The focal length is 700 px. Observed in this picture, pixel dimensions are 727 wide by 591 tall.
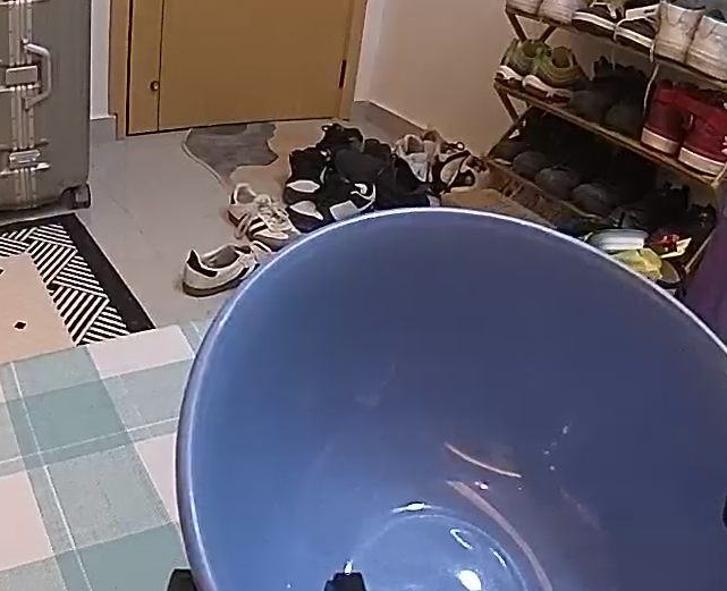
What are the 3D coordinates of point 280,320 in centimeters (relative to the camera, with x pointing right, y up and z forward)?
(-2.2, -0.7, 18.6)

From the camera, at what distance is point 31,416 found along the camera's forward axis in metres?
0.606

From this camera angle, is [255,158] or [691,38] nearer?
[691,38]

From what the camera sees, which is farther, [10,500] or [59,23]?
[59,23]

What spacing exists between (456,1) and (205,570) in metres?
3.074

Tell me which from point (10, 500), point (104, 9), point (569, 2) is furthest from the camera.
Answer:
point (104, 9)

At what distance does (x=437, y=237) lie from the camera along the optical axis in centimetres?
22.7

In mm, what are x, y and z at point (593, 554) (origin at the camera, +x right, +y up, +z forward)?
(85, -88, 226)

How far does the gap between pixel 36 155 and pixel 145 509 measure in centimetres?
183.0

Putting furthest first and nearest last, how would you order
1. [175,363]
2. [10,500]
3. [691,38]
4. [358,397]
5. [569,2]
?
[569,2], [691,38], [175,363], [10,500], [358,397]

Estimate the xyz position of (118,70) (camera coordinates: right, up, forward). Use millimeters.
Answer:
(-988, 975, 2692)

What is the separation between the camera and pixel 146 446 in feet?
1.984

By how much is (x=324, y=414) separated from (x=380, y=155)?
2.705 meters

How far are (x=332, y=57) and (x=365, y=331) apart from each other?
3.323 meters

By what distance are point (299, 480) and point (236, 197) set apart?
2.282m

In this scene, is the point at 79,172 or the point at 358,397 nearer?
the point at 358,397

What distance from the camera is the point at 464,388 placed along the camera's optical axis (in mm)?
238

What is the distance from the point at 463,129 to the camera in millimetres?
2974

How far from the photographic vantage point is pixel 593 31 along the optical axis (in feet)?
6.615

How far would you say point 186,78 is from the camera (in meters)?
2.905

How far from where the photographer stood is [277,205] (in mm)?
2473

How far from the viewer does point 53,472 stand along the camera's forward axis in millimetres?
553

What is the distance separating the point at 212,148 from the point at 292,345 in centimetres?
283.9
